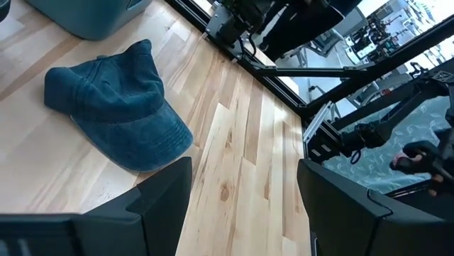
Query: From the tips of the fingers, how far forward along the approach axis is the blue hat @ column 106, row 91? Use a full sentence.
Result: Looking down the gripper's axis, the fingertips are behind the blue hat @ column 106, row 91 by 20.3 cm.
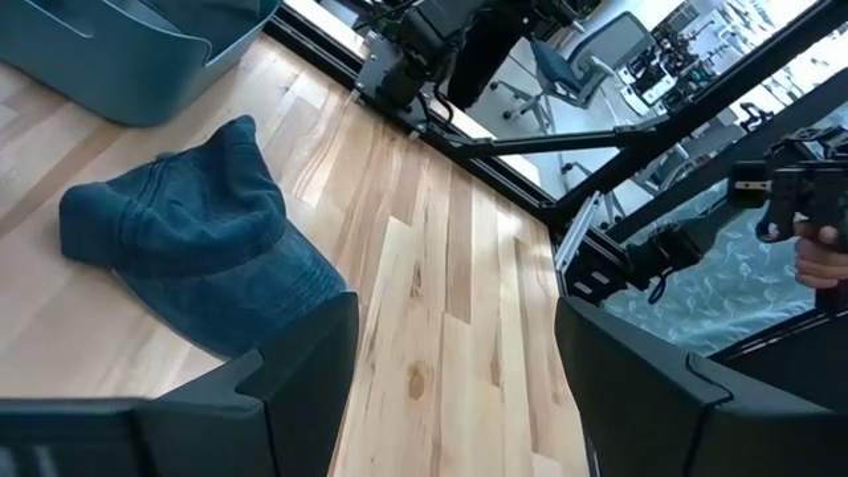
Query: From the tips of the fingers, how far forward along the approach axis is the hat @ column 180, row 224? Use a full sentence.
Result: Looking down the gripper's axis, the fingertips are behind the hat @ column 180, row 224 by 19.2 cm.
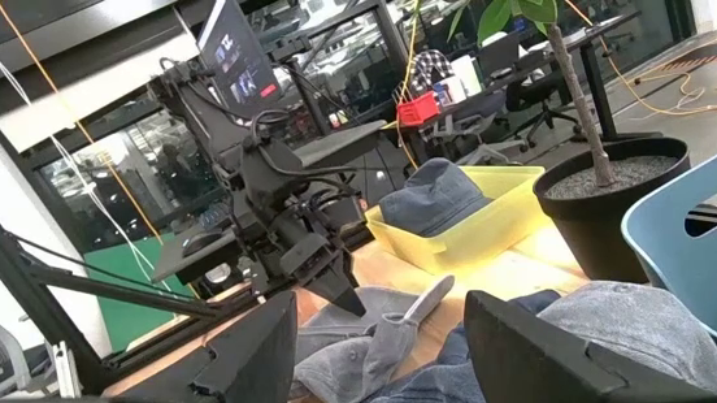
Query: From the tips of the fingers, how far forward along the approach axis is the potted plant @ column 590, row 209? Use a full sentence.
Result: Looking down the gripper's axis, the fingertips are behind the potted plant @ column 590, row 209 by 22.7 cm.
